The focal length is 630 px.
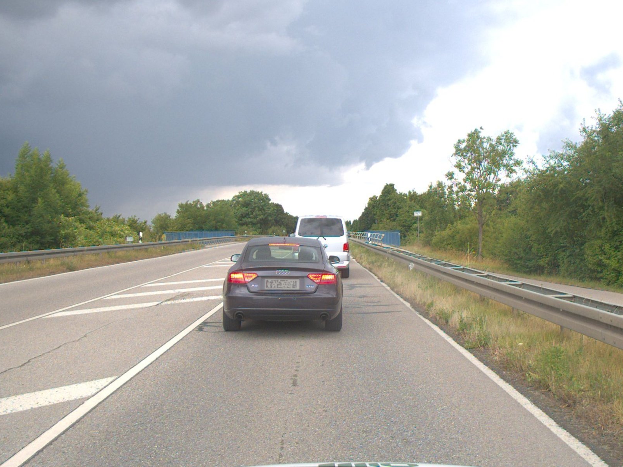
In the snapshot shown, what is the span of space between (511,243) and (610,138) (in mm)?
8001

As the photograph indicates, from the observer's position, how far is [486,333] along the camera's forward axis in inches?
324

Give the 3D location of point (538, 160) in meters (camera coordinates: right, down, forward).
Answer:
(7.40, -2.27, 20.24)

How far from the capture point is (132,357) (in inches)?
301

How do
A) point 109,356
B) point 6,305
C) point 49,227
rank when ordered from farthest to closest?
point 49,227, point 6,305, point 109,356

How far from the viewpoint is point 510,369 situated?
6.82 metres

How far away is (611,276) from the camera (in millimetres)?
18193

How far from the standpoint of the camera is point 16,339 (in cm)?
898

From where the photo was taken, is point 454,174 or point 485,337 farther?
point 454,174

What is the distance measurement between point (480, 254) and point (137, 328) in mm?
24294

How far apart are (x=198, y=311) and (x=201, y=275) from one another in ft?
31.7

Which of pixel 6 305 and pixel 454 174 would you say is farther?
pixel 454 174

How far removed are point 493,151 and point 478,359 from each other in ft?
78.1

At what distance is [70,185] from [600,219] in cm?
2990

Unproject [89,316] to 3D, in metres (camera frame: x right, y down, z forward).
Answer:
(-3.95, 1.40, 11.38)

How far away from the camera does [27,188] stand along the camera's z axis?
29.9 m

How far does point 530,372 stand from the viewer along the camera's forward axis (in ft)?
21.4

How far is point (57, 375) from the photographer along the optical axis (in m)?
6.69

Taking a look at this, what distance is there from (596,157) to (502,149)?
1316 cm

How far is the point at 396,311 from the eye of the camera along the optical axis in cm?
1233

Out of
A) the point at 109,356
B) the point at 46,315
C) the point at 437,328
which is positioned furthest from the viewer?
the point at 46,315

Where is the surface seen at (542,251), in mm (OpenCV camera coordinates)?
(8353, 635, 22464)
